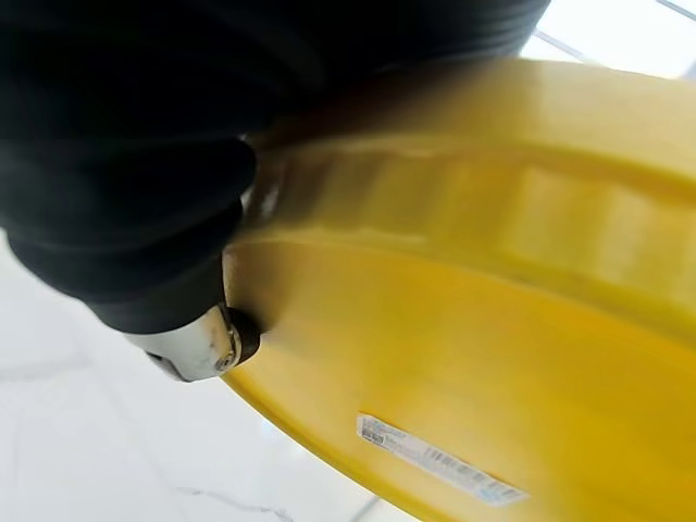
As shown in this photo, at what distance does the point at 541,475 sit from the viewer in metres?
0.134

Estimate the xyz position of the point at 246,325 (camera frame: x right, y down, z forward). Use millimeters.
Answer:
(-30, 17, 122)

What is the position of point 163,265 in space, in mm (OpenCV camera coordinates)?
(-30, -2, 61)

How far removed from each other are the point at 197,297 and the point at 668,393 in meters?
0.111

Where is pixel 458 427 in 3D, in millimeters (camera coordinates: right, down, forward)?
(48, 57, 129)

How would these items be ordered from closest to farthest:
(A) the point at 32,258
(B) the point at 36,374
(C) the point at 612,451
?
(A) the point at 32,258 → (C) the point at 612,451 → (B) the point at 36,374

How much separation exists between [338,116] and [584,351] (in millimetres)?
81

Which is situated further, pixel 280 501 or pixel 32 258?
pixel 280 501

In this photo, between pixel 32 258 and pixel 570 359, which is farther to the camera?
pixel 570 359

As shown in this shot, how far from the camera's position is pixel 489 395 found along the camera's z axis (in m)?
0.111

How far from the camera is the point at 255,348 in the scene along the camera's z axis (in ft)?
0.422

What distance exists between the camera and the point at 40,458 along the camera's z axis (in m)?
0.616

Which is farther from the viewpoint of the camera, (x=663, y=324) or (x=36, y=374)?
(x=36, y=374)

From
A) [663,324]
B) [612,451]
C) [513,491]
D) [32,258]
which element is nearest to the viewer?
[663,324]

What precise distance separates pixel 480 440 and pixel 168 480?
2.603 ft

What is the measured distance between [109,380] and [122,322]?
2.338ft

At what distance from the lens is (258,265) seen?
10.1 centimetres

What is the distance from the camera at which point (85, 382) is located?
0.617m

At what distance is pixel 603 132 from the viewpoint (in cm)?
5.1

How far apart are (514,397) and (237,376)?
118 mm

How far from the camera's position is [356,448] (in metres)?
0.177

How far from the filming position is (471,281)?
0.260 ft

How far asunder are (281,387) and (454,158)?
0.436 ft
